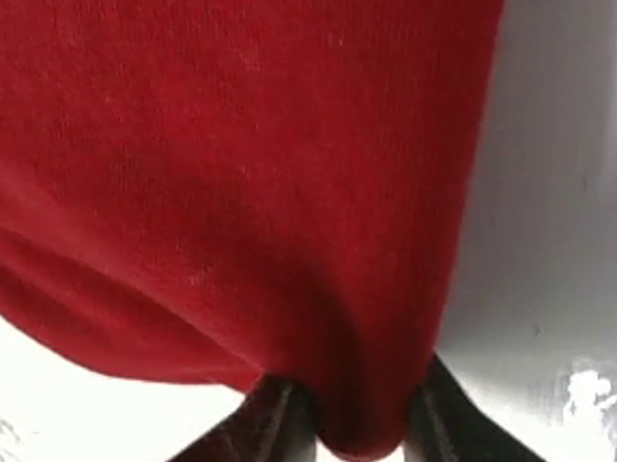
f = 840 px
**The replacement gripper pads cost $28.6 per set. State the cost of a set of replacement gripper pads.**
A set of replacement gripper pads costs $28.6.

**Could you work out the distance between the surface at (456, 243) and the surface at (514, 13)? No need to be exact. Answer in a sentence.**
The surface at (514, 13) lies at a distance from the surface at (456, 243) of about 36 mm.

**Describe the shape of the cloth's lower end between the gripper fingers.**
Narrow with a rounded tip

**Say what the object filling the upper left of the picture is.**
It is a piece of red fabric.

**camera distance: the surface at (41, 114) less than the surface at (555, 250)? Answer yes or no.**
No.

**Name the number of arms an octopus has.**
An octopus has eight arms.

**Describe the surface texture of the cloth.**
The cloth looks soft and finely knitted, with soft folds.

**Determine the distance from the point @ (119, 9) to the surface at (562, 448). No need to be exact. Answer in a sentence.**
The distance separating the point @ (119, 9) and the surface at (562, 448) is roughly 104 mm.

**The surface at (514, 13) vs the point @ (119, 9): is the first one nearer the camera? Answer yes or no.**
Yes.

